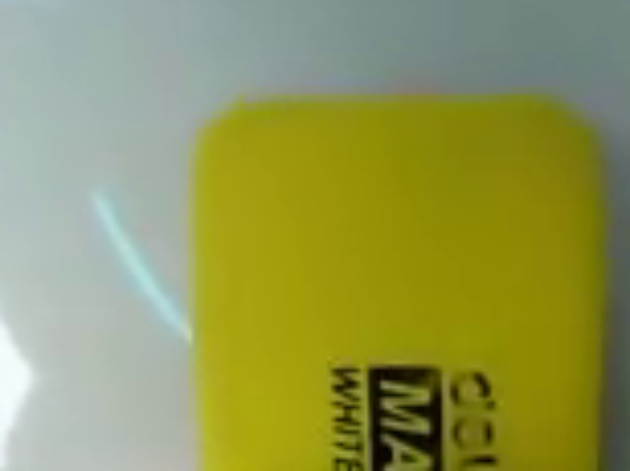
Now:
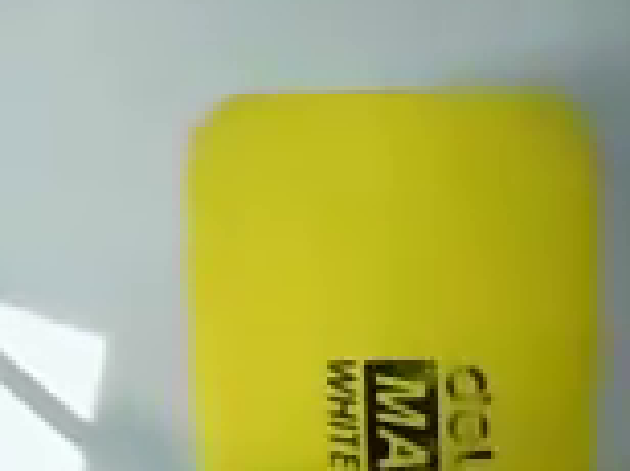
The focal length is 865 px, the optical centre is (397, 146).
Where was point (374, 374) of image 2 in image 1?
moved
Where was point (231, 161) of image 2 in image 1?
moved
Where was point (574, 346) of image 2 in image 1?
moved
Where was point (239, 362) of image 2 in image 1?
moved
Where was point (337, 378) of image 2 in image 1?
moved
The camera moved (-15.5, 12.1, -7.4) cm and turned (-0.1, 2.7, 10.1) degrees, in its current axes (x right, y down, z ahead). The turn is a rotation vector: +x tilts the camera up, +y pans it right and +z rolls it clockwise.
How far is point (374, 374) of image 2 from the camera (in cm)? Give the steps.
Same point in image 1: it moved, so can't triangulate
Estimated depth: about 9.1 cm
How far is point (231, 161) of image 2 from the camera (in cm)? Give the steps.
Same point in image 1: it moved, so can't triangulate
Estimated depth: about 9.4 cm
